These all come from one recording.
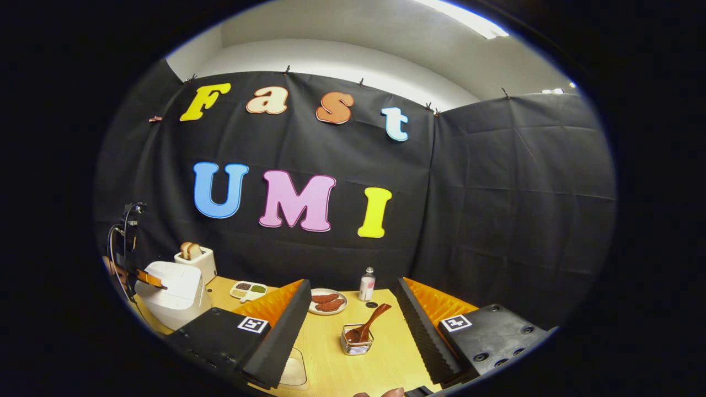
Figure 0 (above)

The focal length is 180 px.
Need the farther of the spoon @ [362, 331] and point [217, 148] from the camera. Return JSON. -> {"estimate": "point [217, 148]"}
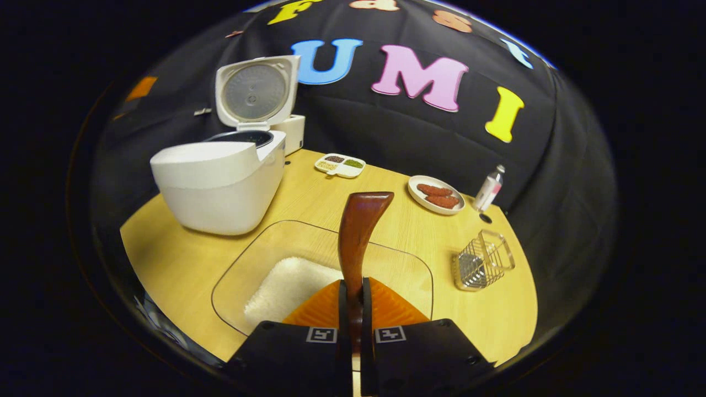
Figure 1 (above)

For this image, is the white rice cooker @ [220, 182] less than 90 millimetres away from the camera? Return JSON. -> {"estimate": false}
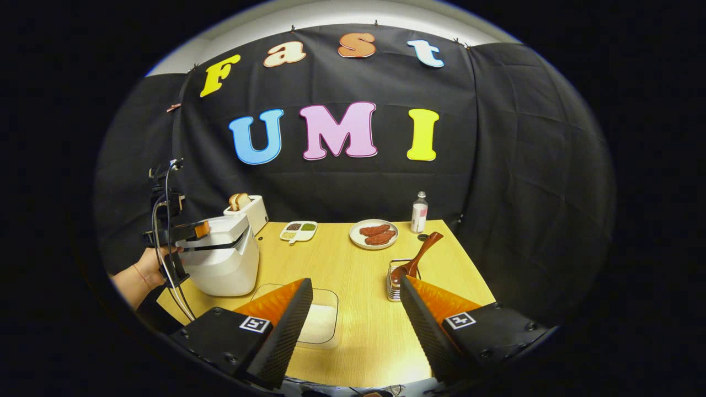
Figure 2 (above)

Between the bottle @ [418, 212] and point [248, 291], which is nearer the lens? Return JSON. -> {"estimate": "point [248, 291]"}
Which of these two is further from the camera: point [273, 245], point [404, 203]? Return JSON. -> {"estimate": "point [404, 203]"}
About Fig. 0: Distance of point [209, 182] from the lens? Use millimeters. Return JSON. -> {"estimate_mm": 657}
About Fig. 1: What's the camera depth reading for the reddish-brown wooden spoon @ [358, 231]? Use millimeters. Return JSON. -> {"estimate_mm": 103}
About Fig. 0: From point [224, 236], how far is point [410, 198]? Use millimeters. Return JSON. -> {"estimate_mm": 1075}
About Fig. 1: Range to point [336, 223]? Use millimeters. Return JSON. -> {"estimate_mm": 358}
